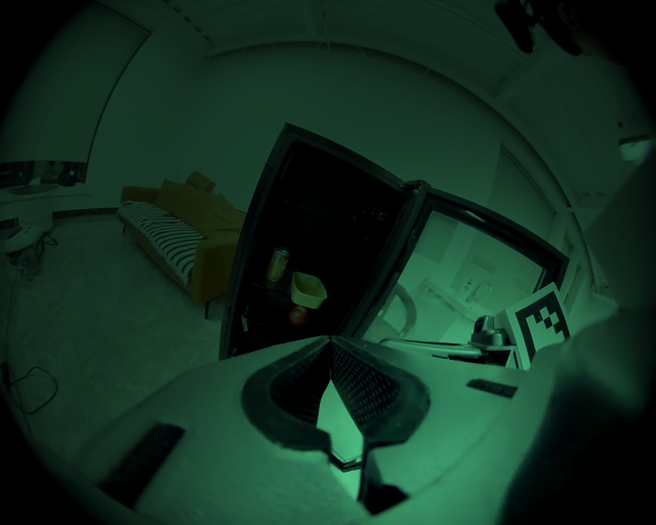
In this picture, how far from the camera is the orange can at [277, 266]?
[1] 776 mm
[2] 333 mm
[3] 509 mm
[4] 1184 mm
[3]
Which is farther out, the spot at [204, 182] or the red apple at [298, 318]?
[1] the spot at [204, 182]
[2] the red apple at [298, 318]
[1]
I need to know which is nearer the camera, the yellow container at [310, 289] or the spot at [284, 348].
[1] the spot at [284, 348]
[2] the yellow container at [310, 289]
[1]
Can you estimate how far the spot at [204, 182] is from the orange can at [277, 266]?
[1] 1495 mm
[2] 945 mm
[1]
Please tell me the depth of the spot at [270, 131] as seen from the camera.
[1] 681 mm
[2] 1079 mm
[2]
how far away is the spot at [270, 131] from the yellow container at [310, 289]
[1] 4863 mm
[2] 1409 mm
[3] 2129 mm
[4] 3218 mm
[2]
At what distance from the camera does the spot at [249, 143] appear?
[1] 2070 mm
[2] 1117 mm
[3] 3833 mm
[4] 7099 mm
[2]
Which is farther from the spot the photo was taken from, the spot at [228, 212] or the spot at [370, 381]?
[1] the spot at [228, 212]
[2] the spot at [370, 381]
[1]
